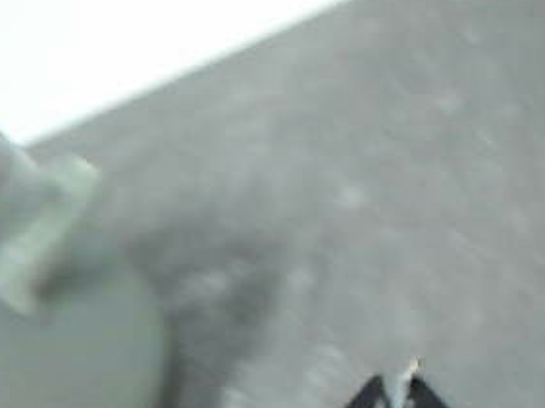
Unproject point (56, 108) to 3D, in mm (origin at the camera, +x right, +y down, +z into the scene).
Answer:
(-212, -94, 910)

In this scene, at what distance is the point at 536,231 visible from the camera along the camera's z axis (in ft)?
1.24

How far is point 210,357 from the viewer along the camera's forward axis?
17.48 inches

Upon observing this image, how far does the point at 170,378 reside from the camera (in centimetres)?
44.8

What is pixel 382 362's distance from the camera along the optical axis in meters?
0.37

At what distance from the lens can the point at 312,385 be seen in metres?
0.38

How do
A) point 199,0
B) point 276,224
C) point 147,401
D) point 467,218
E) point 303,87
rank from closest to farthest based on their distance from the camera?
1. point 147,401
2. point 467,218
3. point 276,224
4. point 303,87
5. point 199,0

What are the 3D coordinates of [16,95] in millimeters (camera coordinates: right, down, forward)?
(-249, -107, 908)

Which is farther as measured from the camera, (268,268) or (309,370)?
(268,268)

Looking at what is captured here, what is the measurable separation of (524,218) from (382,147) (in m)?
0.15

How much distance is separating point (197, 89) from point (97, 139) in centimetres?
10.8

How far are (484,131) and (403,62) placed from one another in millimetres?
148

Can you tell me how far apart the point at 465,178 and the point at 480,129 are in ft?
0.14

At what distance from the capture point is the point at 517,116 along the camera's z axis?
46.7cm

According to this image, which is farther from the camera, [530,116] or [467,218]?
[530,116]

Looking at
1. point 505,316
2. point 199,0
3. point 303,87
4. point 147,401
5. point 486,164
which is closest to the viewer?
point 505,316

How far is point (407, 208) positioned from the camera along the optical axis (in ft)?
1.49

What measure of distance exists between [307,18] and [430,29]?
0.633 ft

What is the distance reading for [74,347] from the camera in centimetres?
36.1

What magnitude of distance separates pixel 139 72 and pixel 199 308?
431 mm

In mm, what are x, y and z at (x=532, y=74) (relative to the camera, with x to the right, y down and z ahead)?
(151, -77, 495)

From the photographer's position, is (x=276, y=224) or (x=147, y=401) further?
(x=276, y=224)

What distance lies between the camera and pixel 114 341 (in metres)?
0.38
